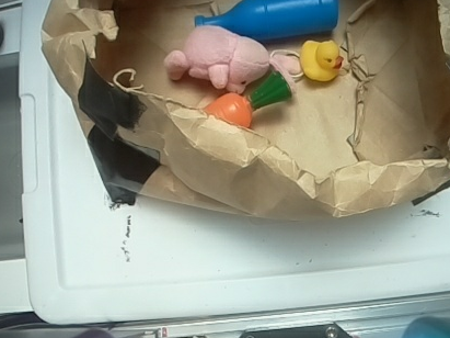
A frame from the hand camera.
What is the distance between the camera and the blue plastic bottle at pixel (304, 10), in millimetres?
Somewhere near 265 mm.
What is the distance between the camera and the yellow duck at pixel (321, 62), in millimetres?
Somewhere near 270 mm.
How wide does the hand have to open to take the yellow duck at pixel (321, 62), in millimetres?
Just about 32 mm.
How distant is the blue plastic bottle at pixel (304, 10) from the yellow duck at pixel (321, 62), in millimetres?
I get 40 mm.
